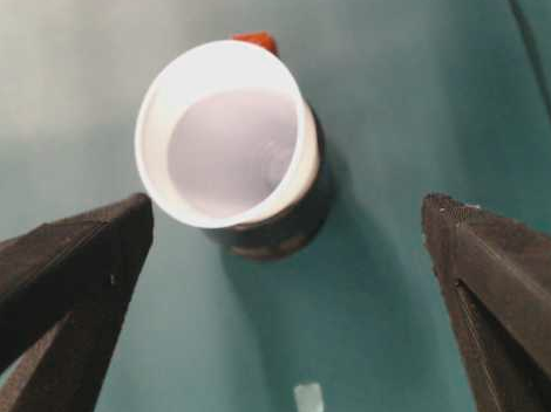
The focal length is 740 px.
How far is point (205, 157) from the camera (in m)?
0.347
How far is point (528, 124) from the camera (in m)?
0.382
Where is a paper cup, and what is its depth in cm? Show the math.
Pixel: (226, 148)
Edges: (179, 56), (284, 255)
Size in pixels = √((284 - 179)² + (255 - 56)²) = 225 px
Real size ≈ 10.9 cm
Distance from the camera = focal length · real size / size in pixels = 740 · 10.9 / 225 = 35.8 cm
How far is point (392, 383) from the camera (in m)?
0.343
